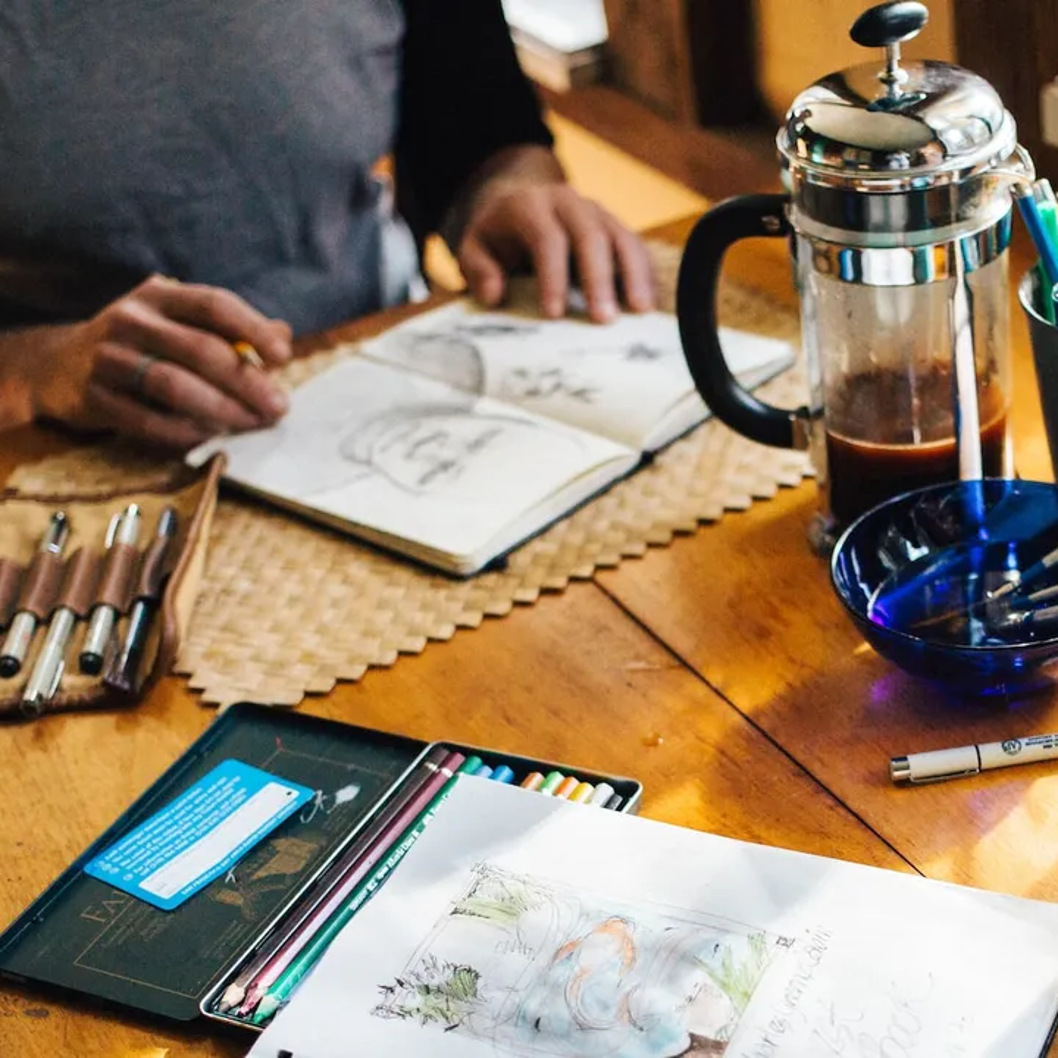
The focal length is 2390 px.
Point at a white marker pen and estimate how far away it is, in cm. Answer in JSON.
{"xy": [1041, 748], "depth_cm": 94.3}
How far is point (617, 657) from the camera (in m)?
1.052
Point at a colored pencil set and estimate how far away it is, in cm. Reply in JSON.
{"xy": [372, 875], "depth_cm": 92.1}
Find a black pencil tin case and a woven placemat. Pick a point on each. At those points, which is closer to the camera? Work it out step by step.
Black pencil tin case: pixel (243, 897), depth ≈ 93.6 cm
Woven placemat: pixel (404, 607), depth ≈ 110.1 cm
Compare the depths: 93.6 < 110.1
Closer to the camera: black pencil tin case
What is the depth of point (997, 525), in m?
1.040
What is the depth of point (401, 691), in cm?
104.7
